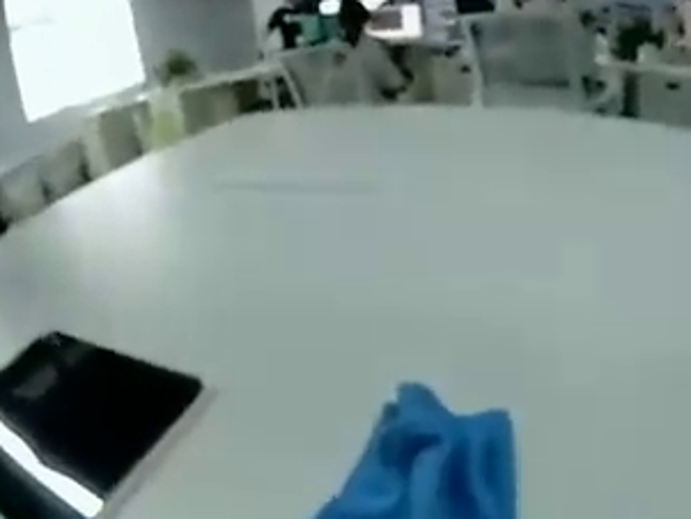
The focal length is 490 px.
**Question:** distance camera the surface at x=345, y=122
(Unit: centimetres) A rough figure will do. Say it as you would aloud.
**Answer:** one hundred five centimetres

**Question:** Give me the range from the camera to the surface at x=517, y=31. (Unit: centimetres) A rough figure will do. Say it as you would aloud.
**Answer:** one hundred sixty-two centimetres

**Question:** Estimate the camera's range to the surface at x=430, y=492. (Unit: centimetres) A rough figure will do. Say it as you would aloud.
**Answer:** twenty centimetres

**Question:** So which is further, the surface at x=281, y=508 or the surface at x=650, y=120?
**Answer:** the surface at x=650, y=120

